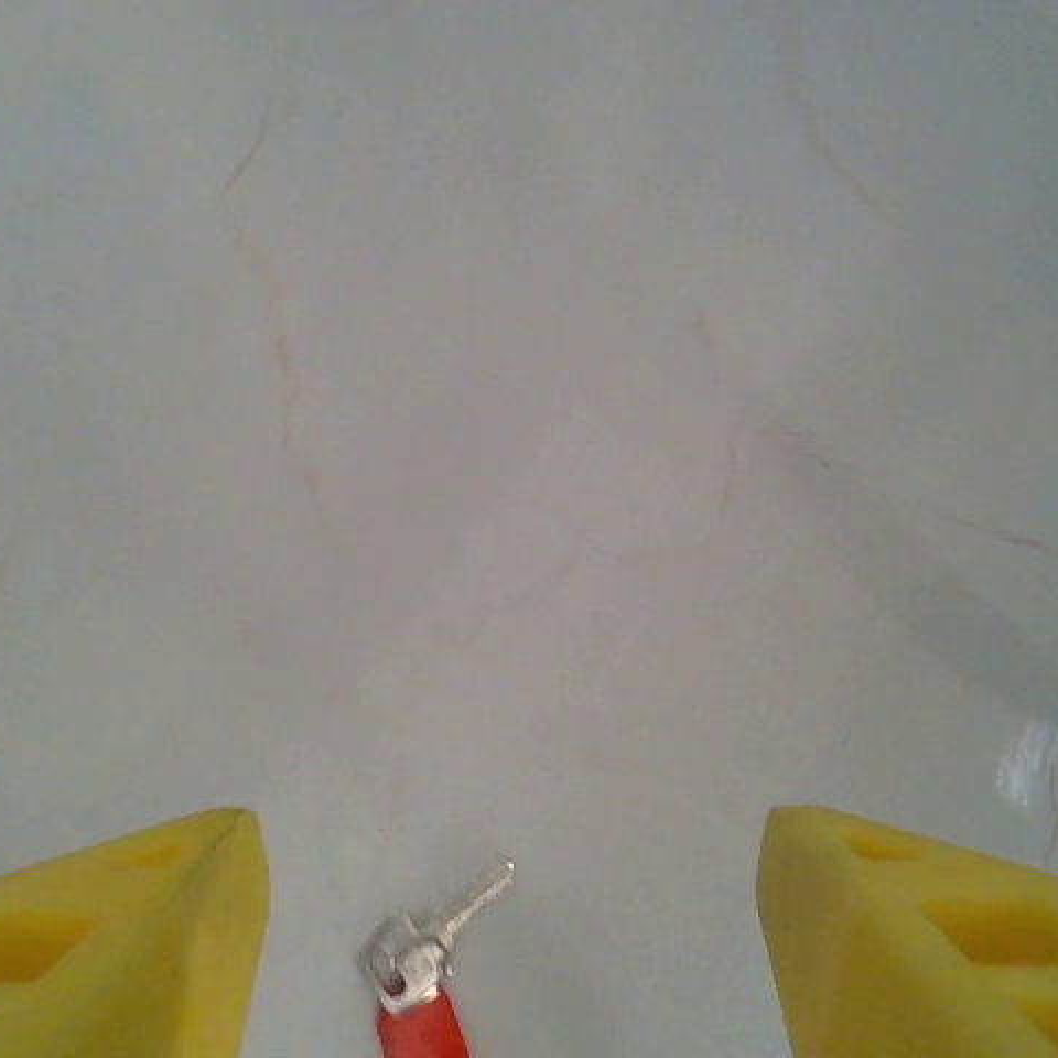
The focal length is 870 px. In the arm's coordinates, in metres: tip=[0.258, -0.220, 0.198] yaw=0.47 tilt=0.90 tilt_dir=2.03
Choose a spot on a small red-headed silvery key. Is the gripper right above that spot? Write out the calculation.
Small red-headed silvery key: pixel (422, 995)
Spot straight below the gripper: (510, 913)
Gap right in the image ≈ -0.025 m
Gap up in the image ≈ -0.021 m
Image right, in the arm's axes = (cos(yaw), sin(yaw)) = (cos(0.47), sin(0.47)) = (0.892, 0.453)
Image up, in the arm's axes = (-sin(yaw), cos(yaw)) = (-0.453, 0.892)
Move = gap right × image right + gap up × image up = -0.025 × (0.892, 0.453) + (-0.021) × (-0.453, 0.892) = (-0.013, -0.030) m
Goal = tip + move = (0.258, -0.220) + (-0.013, -0.030) = (0.245, -0.250) m
Distance to move = √((-0.013)² + (-0.030)²) = 0.033 m
Lined up (within 0.02 m)? 0.033 ≥ 0.02, so no
